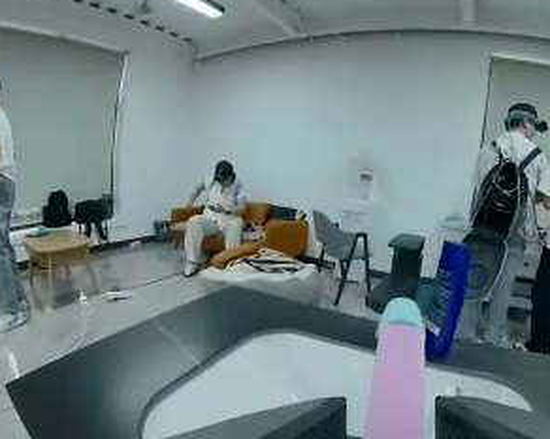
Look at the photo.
> Depth order question: does the blue spray bottle at (449, 300) come after pixel (162, 170) going away from the camera?
no
> Are the camera and pixel (294, 255) separated by more than 1.7m?
yes
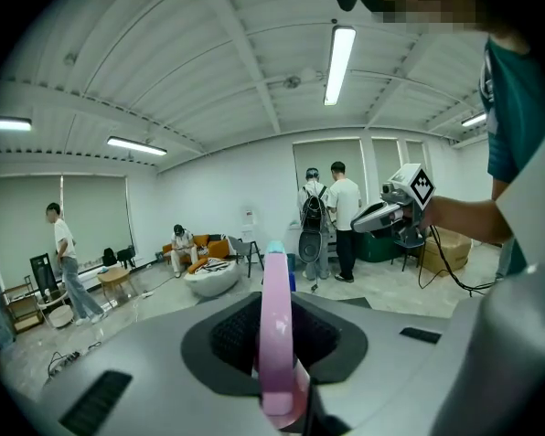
> Depth order question: does pixel (239, 109) come after pixel (176, 252) going away from the camera?
no
> Are the camera and pixel (279, 134) separated by more than 1.9m?
yes
